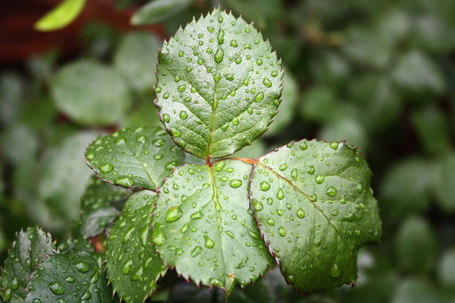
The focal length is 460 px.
The camera's distance to the green leaflet at x=315, y=211 comes out to 0.125 m.
The actual distance between the spot at x=146, y=190 and the green leaflet at x=315, y=211 is close to 0.049 m.
The distance from the camera to the spot at x=217, y=65 is 0.131 m.
From the look of it, the spot at x=243, y=46 is 0.131 m from the camera.
Looking through the camera, the spot at x=146, y=190 is about 0.135 m away.
The distance between the lens and the spot at x=272, y=238 is 0.120 m.
